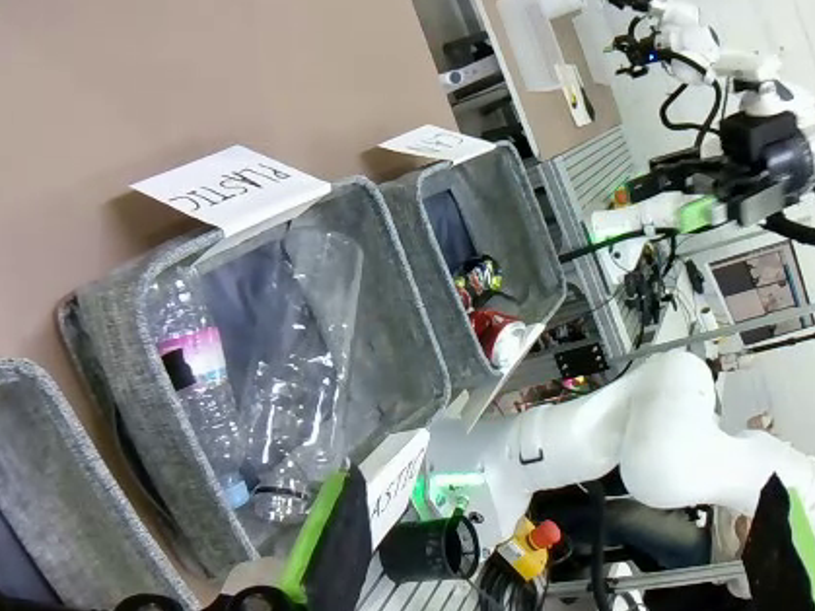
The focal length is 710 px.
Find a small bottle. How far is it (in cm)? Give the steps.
Pixel: (533, 539)
Endpoints: (513, 567), (551, 522)
Span in pixels = sqrt((551 - 513)^2 + (567 - 522)^2) = 59 px
Actual span ≈ 9.2 cm
Depth = focal length * actual span / span in pixels = 710 * 9.2 / 59 = 110.7 cm
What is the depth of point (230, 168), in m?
0.502
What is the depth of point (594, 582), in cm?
112.2
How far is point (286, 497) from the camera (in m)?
0.530
